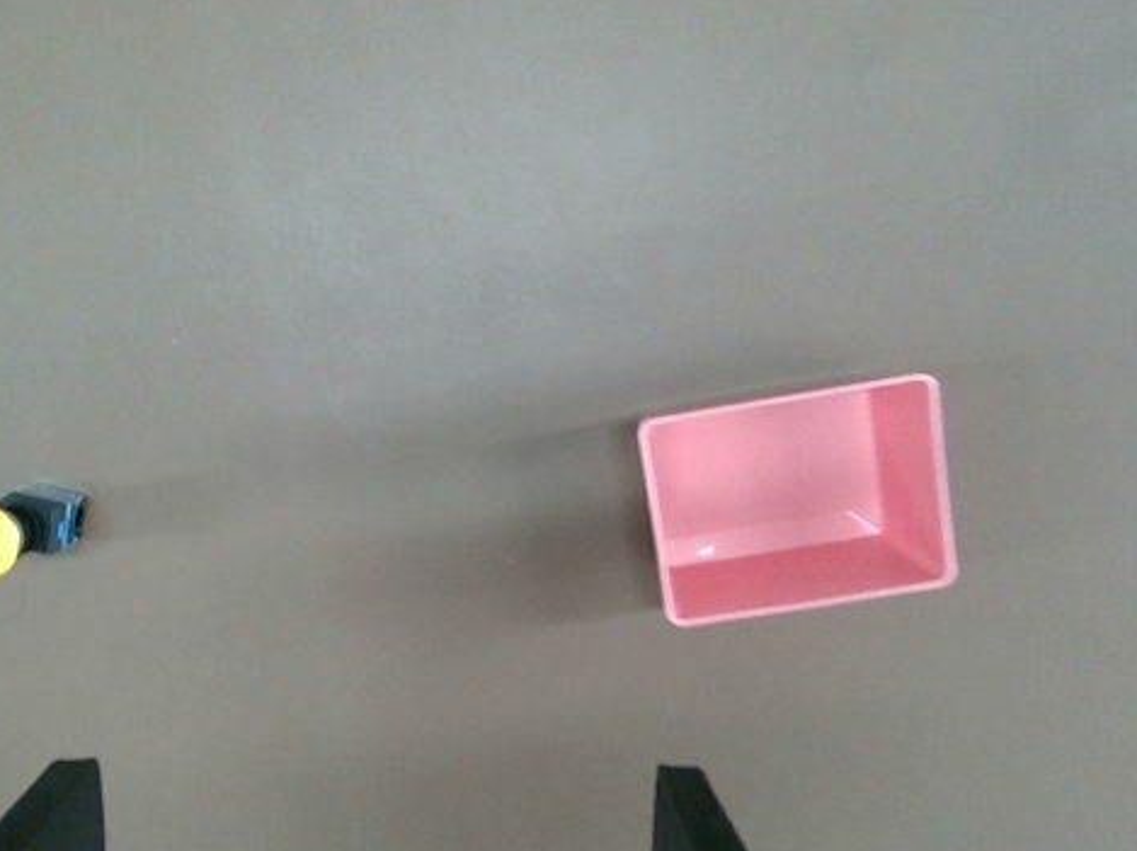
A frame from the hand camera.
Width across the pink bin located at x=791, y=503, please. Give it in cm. 15.3
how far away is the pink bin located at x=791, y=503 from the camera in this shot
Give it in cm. 53.4
